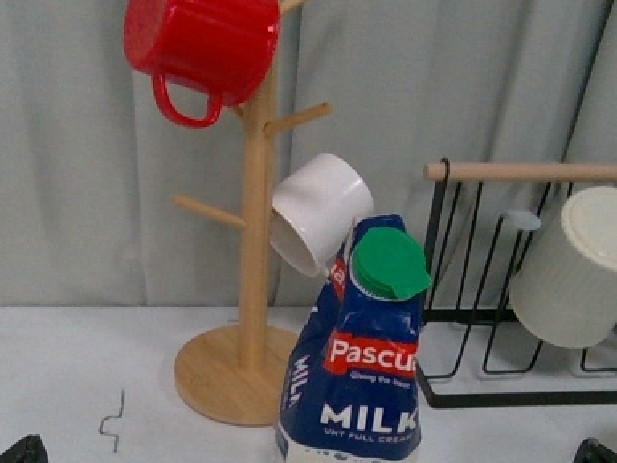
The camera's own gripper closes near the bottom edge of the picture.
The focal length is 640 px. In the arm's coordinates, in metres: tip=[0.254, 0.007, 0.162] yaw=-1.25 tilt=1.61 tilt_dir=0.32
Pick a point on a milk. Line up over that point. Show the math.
Milk: pixel (354, 412)
Going straight down, the gripper lands: below the image
Gap right in the image ≈ 0.048 m
Gap up in the image ≈ 0.153 m
Image right, in the arm's axes = (cos(yaw), sin(yaw)) = (cos(-1.25), sin(-1.25)) = (0.315, -0.949)
Image up, in the arm's axes = (-sin(yaw), cos(yaw)) = (0.949, 0.315)
Move = gap right × image right + gap up × image up = 0.048 × (0.315, -0.949) + 0.153 × (0.949, 0.315) = (0.160, 0.003) m
Goal = tip + move = (0.254, 0.007) + (0.160, 0.003) = (0.414, 0.010) m
Distance to move = √(0.160² + 0.003²) = 0.160 m
Lined up before moving (within 0.02 m)? 0.160 ≥ 0.02, so no
